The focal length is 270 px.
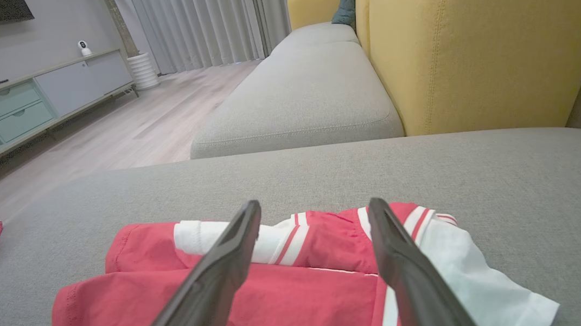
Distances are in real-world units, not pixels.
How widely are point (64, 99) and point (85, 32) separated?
3.754ft

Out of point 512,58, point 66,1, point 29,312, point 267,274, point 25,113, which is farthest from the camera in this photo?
point 66,1

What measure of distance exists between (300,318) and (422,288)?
14.5 cm

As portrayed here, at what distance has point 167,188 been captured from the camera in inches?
17.66

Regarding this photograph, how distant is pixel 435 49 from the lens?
1.603 feet

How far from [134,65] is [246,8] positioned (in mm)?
1496

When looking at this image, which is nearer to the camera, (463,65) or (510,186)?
(510,186)

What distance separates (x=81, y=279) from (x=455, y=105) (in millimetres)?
657

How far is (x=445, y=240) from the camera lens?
0.204 metres

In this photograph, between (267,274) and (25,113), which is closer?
(267,274)

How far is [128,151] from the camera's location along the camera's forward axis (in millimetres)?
1733

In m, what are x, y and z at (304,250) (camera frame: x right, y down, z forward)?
(0.012, 0.073, 0.215)

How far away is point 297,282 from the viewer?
0.658 feet

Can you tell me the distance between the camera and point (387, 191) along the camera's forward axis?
0.320 metres

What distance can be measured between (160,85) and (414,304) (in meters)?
3.816

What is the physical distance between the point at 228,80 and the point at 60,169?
5.612 ft

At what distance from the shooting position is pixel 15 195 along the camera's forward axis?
59.79 inches

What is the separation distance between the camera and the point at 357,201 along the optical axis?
1.029 feet

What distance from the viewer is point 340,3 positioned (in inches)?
89.87

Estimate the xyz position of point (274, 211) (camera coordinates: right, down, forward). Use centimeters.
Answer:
(-1.9, 6.0, 32.9)

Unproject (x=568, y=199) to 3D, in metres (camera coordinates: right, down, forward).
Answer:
(0.302, 0.038, 0.256)

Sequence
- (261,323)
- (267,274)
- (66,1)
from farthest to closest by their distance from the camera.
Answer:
1. (66,1)
2. (267,274)
3. (261,323)

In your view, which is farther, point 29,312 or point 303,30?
point 303,30
